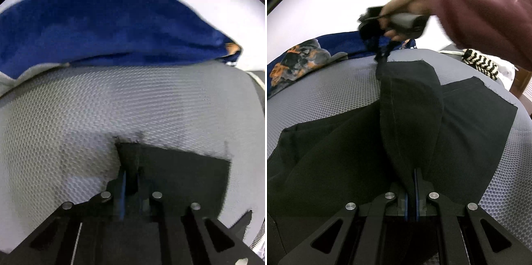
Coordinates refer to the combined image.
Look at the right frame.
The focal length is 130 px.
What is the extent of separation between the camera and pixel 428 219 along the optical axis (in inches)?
2.30

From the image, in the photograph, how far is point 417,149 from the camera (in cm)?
13.7

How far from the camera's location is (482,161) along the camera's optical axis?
0.472 feet

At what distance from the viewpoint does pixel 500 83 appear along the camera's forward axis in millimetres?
571

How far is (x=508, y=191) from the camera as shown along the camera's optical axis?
115 millimetres

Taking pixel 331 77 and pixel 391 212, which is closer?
pixel 391 212

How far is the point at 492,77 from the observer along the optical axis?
1.815 feet

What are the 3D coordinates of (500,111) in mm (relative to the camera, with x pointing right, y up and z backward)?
(246, 55, -232)

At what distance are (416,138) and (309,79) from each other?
1.198ft

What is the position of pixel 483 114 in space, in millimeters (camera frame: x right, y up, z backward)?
(172, 40, -215)

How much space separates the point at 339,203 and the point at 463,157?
0.154m

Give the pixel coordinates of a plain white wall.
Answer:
[298,22]

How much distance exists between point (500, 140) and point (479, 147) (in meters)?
0.069

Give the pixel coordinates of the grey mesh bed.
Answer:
(328,94)

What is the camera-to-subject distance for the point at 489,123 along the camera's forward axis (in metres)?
0.199

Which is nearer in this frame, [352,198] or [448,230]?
[448,230]

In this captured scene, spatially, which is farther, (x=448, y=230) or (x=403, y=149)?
(x=403, y=149)

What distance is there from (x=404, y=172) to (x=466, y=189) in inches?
3.12

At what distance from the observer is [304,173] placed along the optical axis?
4.44 inches
